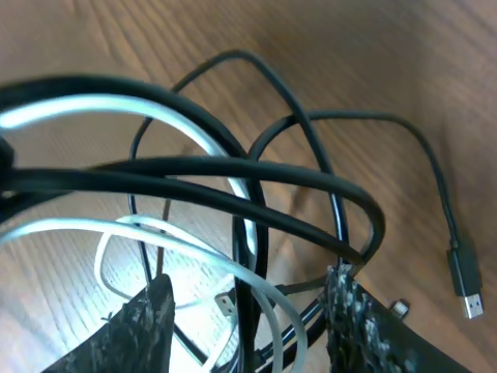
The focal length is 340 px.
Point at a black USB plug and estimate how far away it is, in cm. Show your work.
Position in the image: (463, 262)
Edges: (458, 242), (475, 316)
Size in the image = √((475 - 458)² + (316 - 242)²) = 76 px
Real size ≈ 4.4 cm
Depth = focal length · real size / size in the image = 340 · 4.4 / 76 = 19.7 cm
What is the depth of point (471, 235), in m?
0.210
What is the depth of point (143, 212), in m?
0.271
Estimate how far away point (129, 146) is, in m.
0.287
